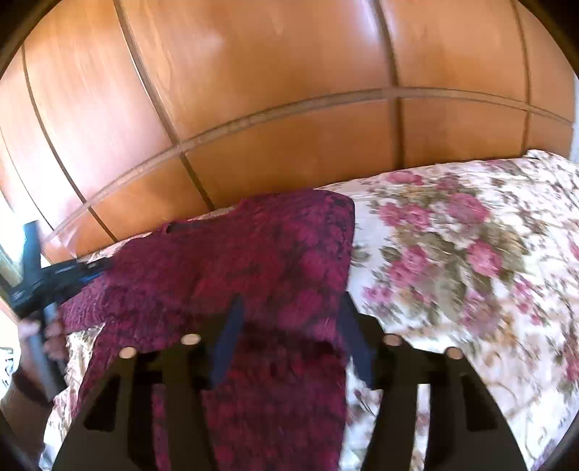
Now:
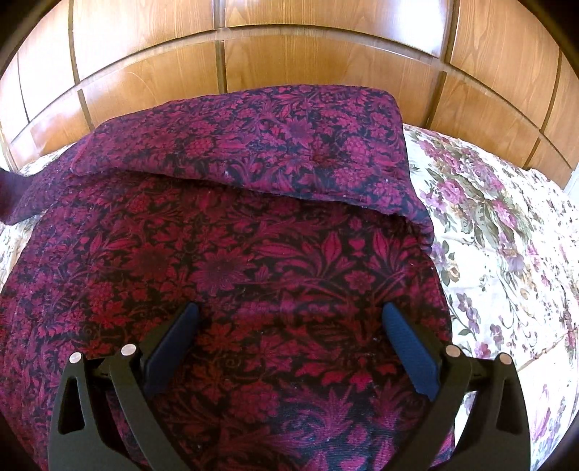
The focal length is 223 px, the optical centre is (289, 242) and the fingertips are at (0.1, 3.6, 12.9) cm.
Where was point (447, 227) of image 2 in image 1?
[386, 322]
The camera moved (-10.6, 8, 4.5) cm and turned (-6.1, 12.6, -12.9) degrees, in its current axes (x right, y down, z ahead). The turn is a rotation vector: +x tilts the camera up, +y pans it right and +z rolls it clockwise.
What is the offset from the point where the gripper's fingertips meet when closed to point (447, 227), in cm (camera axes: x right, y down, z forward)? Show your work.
Same point in image 1: (386, 322)
Lens distortion: too large to triangulate
Estimated depth ≈ 15.8 cm
Right of the camera ≈ 13.7 cm
Down from the camera ≈ -1.3 cm
From the fingertips = (right, down, depth) - fingertips = (13.7, -1.3, 15.8) - (0.1, 3.6, 12.9) = (13.6, -4.9, 2.9) cm
Between the fingers? no
